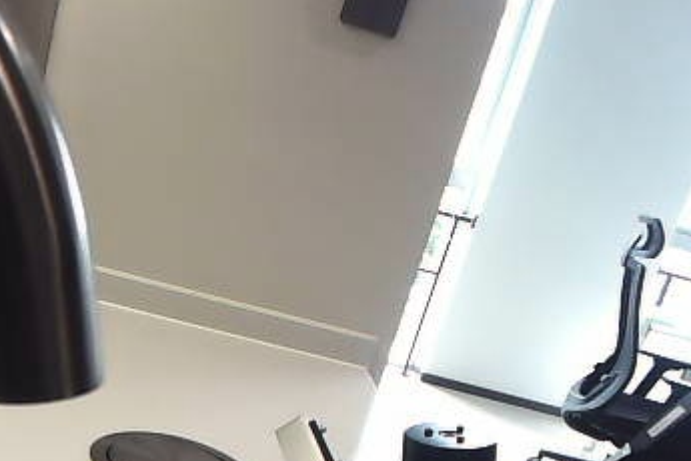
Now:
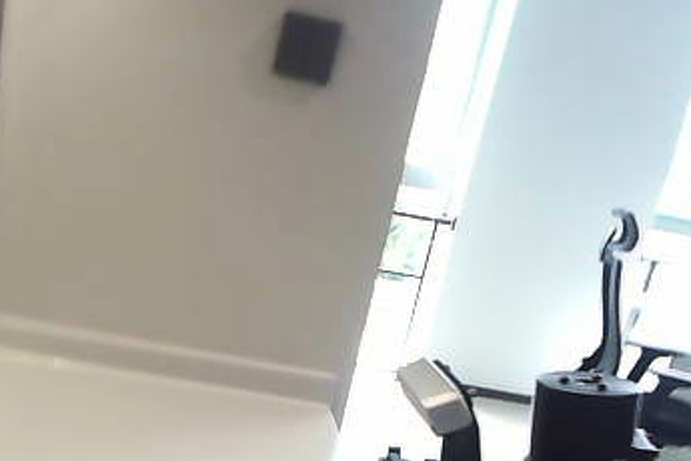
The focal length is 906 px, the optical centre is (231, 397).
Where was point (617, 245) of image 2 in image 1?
[641, 251]
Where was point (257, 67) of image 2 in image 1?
[324, 13]
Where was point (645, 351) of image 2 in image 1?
[658, 362]
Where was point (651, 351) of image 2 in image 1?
[664, 362]
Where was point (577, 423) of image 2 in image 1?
moved
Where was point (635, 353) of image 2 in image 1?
[648, 363]
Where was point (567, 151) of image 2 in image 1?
[593, 158]
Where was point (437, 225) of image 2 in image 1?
[457, 222]
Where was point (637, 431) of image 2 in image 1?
moved
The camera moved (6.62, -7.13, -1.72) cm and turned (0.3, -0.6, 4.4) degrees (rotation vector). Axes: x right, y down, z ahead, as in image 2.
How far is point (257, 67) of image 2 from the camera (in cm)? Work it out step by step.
Same point in image 1: (324, 13)
Lens distortion: small
With the camera's turn undone = (324, 13) rotated by (-0.3, 0.6, -4.4) degrees = (304, 12)
Parallax in y = 12 - 67 = -55 px
Pixels from centre = 12 - 397 = -385 px
Depth = (focal length × move down - pixels from centre × move ahead) / parallax = (906 × (-7.13) - (-385) × (-1.72)) / (-55) = (-6459.78 - 662.2) / (-55) = -7121.98 / (-55) = 129.5 cm
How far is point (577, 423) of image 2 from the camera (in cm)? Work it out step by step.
Same point in image 1: it moved, so can't triangulate
Depth ≈ 55.7 cm
